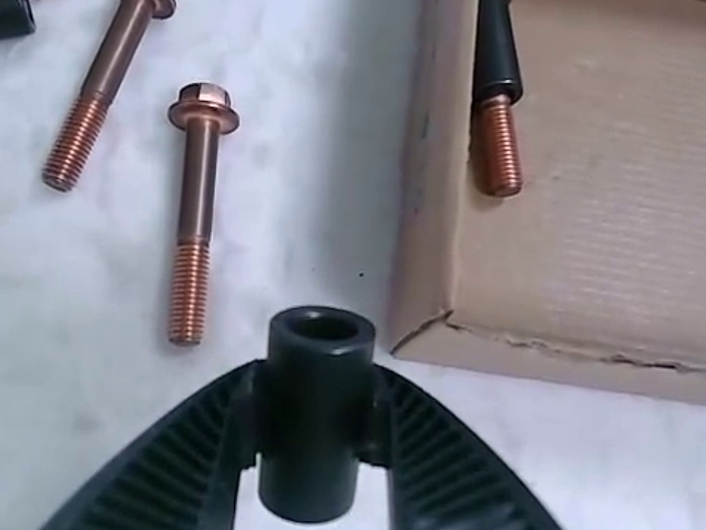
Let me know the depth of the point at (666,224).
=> 21.5 cm
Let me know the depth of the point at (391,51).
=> 22.4 cm
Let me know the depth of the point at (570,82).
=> 22.7 cm
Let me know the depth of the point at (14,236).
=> 18.7 cm
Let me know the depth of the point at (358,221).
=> 20.3 cm
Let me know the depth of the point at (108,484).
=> 9.3 cm
